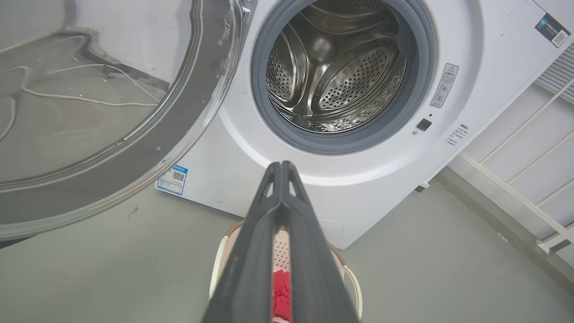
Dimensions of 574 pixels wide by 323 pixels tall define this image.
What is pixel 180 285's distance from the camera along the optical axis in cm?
49.2

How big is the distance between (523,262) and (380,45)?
1510mm

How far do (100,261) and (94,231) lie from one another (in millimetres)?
79

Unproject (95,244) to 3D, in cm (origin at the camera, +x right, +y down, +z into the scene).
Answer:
(-42.8, 20.1, 48.5)

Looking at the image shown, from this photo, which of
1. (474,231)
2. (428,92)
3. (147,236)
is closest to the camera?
(428,92)

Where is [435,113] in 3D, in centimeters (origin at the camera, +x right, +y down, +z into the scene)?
(31.0, -8.7, 44.9)

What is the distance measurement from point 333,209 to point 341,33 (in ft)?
1.789

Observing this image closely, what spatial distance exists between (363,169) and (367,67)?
0.393 m

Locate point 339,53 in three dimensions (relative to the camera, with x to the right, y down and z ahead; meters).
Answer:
(0.184, -0.345, 0.740)

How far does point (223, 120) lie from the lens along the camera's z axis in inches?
18.58

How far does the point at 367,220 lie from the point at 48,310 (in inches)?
28.47

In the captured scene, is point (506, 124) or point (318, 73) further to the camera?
point (506, 124)

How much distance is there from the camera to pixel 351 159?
529mm

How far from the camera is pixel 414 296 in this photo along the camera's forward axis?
0.730 m

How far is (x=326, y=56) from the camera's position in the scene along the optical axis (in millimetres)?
757

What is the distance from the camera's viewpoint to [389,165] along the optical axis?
1.722 ft

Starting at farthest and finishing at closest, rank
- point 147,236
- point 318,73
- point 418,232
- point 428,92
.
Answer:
point 418,232, point 318,73, point 147,236, point 428,92

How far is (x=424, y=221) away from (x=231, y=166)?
1046 millimetres

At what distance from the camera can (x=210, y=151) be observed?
0.520 meters

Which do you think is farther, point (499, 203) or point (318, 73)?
point (499, 203)

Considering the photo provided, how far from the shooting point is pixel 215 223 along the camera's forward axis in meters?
0.641

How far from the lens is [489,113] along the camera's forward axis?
16.50 inches
